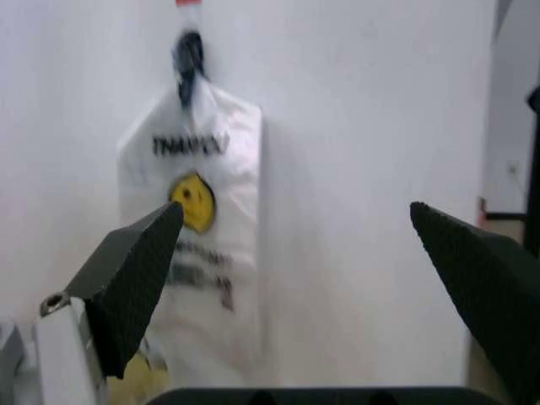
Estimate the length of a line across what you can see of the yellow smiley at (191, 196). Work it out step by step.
True size ≈ 10.4 cm
Edge pixels: (181, 178), (209, 227)
Size in pixels = sqrt((209 - 181)^2 + (227 - 178)^2) = 56 px
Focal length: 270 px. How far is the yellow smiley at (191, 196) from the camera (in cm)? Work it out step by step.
Distance from the camera = focal length * true size / size in pixels = 270 * 10.4 / 56 = 50.1 cm
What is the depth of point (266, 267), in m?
0.533
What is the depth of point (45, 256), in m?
0.603
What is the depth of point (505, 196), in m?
1.925
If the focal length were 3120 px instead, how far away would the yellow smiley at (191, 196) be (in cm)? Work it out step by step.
Distance from the camera = focal length * true size / size in pixels = 3120 * 10.4 / 56 = 579.4 cm
